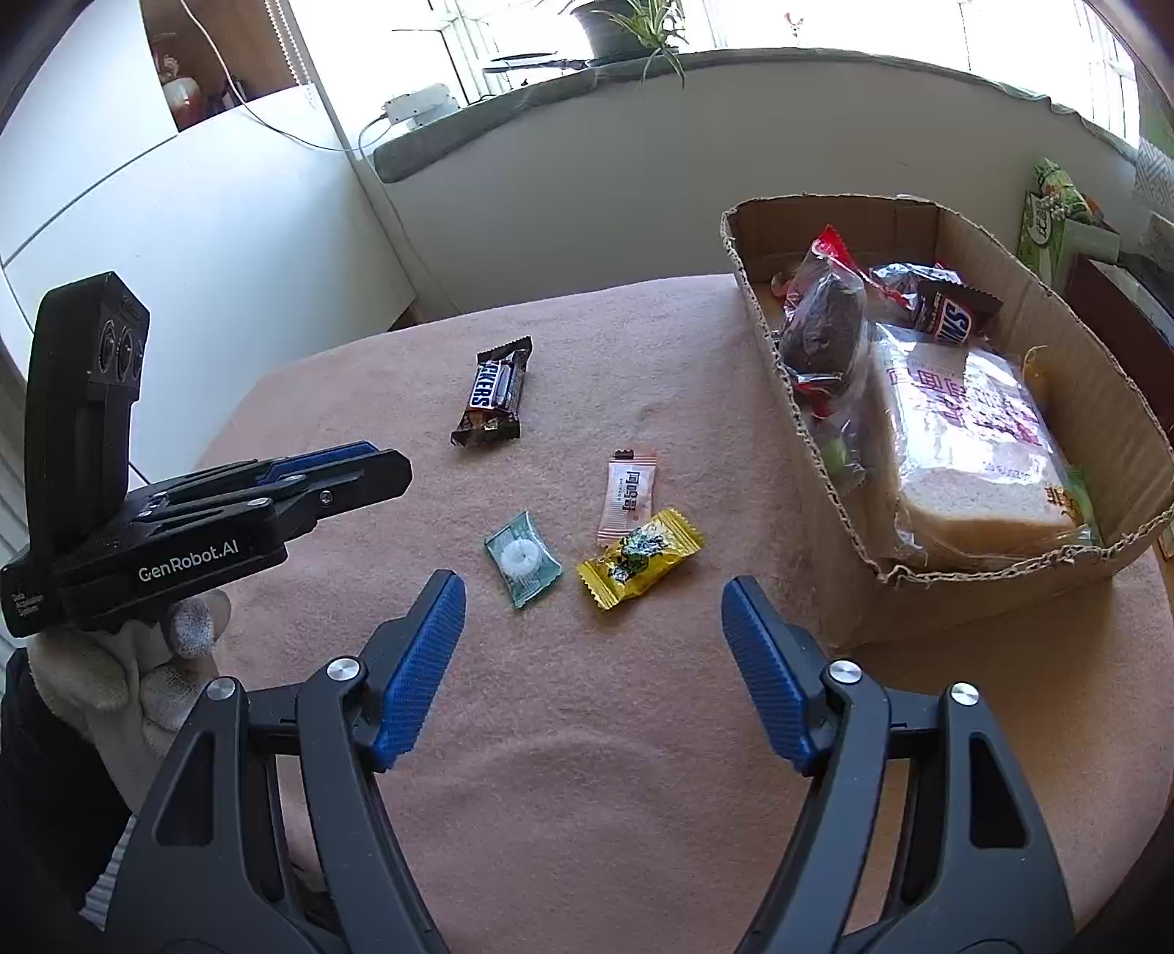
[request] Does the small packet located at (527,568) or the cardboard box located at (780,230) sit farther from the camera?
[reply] The cardboard box.
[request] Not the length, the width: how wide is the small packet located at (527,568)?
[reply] 0.9 inches.
